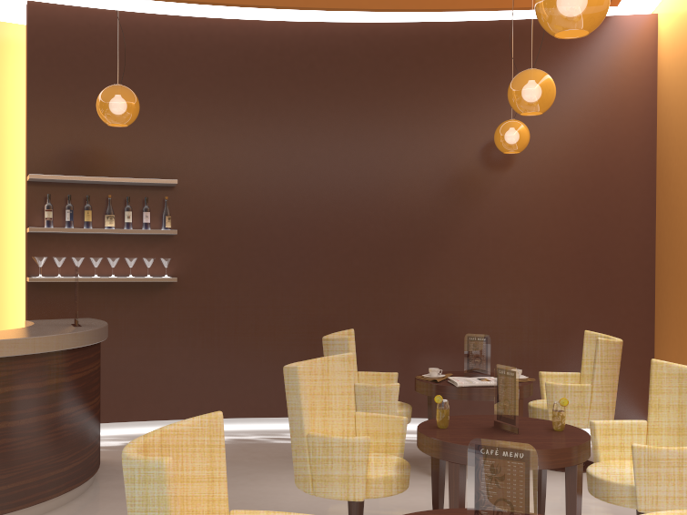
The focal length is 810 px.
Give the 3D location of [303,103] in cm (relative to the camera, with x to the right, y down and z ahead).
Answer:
(-38, -144, 755)

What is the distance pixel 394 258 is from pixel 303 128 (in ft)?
4.87

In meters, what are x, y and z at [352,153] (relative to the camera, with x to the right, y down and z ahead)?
(0.08, -0.97, 7.59)

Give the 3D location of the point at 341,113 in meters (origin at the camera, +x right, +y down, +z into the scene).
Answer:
(-0.02, -1.35, 7.58)

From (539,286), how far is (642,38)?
2401 mm

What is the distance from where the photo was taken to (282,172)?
7523mm

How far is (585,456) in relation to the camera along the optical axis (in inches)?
156

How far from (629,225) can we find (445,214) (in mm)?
1639

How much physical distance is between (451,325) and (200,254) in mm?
2422

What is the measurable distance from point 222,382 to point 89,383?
2.22 metres

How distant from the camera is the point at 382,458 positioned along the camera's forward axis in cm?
446

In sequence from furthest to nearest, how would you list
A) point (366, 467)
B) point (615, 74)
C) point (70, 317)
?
point (615, 74), point (70, 317), point (366, 467)

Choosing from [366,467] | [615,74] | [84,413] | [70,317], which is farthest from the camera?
[615,74]

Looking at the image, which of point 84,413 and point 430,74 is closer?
point 84,413

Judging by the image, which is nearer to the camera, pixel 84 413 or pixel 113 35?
pixel 84 413

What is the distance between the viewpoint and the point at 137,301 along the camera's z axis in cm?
722

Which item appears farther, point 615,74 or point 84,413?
point 615,74

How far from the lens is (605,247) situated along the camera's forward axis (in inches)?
293

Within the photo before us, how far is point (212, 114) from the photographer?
7412 mm

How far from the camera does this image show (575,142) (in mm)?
7493

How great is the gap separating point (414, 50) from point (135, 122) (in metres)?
2.66

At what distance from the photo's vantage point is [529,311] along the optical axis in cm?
752

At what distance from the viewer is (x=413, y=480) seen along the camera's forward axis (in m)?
5.74
